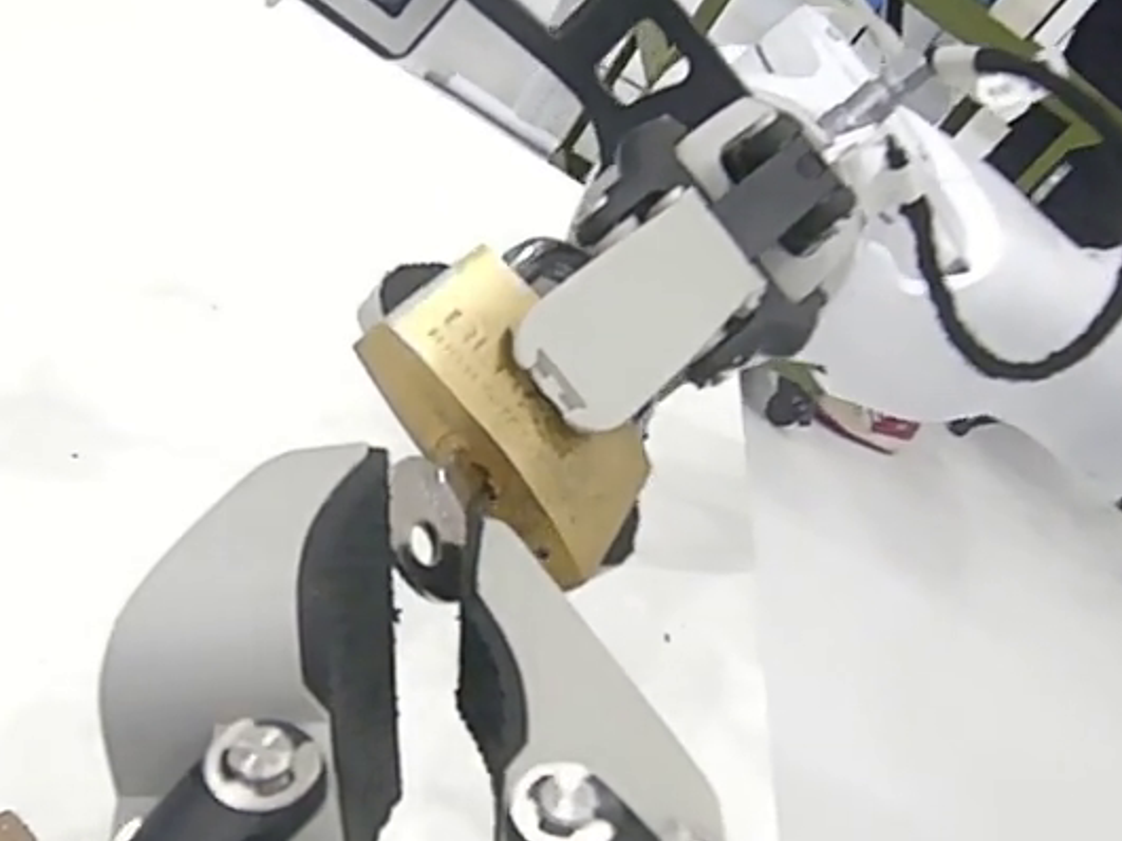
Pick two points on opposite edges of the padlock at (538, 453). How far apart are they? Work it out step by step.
Real span ≈ 4.5 cm
Endpoints: (418, 292), (609, 547)
Span in pixels = sqrt((609 - 418)^2 + (547 - 292)^2) = 319 px
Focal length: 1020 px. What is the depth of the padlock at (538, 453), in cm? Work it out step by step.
Depth = focal length * real span / span in pixels = 1020 * 4.5 / 319 = 14.4 cm
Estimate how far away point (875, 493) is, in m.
2.394
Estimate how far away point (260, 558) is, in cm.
10.3
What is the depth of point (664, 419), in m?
0.534
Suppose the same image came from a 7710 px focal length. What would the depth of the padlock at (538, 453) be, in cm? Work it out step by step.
Depth = focal length * real span / span in pixels = 7710 * 4.5 / 319 = 108.8 cm
